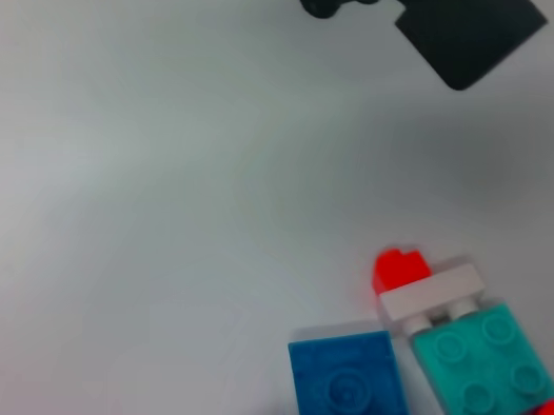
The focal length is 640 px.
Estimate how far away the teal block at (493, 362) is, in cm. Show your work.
Physical size ≈ 3.2 cm
Endpoints: (436, 391), (530, 344)
Size in the image = √((530 - 436)² + (391 - 344)²) = 105 px
Distance = focal length · physical size / size in the image = 640 · 3.2 / 105 = 19.5 cm
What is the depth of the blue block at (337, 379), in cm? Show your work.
Physical size ≈ 3.1 cm
Endpoints: (295, 385), (397, 372)
Size in the image = √((397 - 295)² + (385 - 372)²) = 103 px
Distance = focal length · physical size / size in the image = 640 · 3.1 / 103 = 19.3 cm
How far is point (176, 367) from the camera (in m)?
0.214
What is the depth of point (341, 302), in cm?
21.8
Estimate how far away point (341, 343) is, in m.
0.199
